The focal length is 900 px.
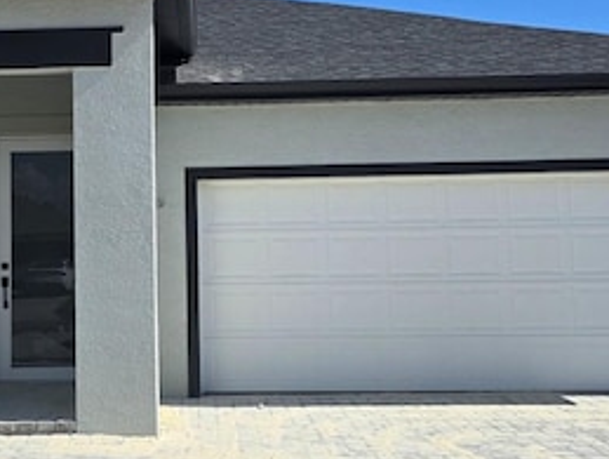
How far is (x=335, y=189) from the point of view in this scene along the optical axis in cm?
988

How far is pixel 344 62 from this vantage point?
10.3 m

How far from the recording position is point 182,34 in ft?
29.0

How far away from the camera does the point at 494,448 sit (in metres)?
7.44

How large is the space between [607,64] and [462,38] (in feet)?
6.50

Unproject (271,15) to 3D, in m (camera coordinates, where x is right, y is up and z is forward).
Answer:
(-0.50, 3.07, 12.92)

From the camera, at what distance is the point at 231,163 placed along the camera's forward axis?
959 centimetres

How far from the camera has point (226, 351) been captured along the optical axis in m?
9.66

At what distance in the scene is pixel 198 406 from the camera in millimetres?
9036

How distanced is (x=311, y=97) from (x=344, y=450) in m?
3.87

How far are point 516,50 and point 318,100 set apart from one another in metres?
2.67

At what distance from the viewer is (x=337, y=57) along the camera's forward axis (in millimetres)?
10510

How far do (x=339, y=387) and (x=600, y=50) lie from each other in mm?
4806

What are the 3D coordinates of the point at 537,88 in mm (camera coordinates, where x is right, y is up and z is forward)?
(2335, 1459, 9709)

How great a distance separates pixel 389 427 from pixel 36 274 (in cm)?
395

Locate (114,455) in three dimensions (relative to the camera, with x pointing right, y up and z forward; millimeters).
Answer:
(-1463, -1727, 6798)

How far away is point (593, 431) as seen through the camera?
8.13 m
